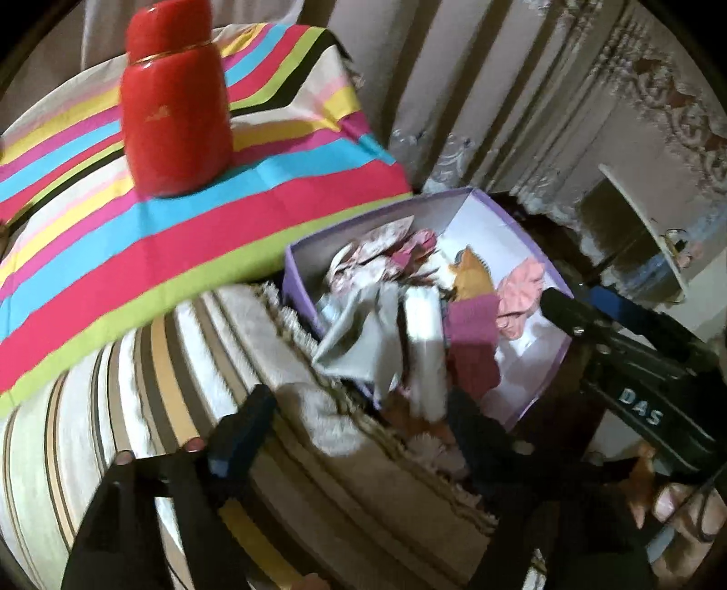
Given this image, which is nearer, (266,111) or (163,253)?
(163,253)

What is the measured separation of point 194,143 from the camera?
8.10 inches

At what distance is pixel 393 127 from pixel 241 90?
53.8cm

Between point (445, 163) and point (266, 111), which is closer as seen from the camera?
point (266, 111)

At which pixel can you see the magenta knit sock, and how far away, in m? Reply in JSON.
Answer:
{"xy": [472, 344], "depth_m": 0.277}

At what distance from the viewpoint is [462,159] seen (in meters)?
0.927

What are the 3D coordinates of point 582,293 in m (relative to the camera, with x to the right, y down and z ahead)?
(1.362, -0.104, 1.296)

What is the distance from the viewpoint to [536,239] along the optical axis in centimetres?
153.9

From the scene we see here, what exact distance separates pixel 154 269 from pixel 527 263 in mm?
444

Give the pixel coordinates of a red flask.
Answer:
(177, 100)

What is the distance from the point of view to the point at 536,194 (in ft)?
4.387

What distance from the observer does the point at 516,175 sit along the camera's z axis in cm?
129.1

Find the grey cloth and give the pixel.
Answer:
[364, 335]

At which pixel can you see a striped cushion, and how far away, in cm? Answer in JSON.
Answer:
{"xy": [136, 385], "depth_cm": 11.8}

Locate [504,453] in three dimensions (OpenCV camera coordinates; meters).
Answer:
(0.042, 0.041, 0.065)

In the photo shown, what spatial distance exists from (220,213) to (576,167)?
1717mm

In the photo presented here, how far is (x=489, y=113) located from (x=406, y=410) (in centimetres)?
100.6

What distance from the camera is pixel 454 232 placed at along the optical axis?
42.2 cm

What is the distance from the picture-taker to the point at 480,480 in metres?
0.066

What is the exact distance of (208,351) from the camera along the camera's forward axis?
0.474ft

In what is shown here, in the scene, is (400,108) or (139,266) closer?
(139,266)

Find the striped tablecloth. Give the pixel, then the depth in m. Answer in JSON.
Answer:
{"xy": [136, 218], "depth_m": 0.220}
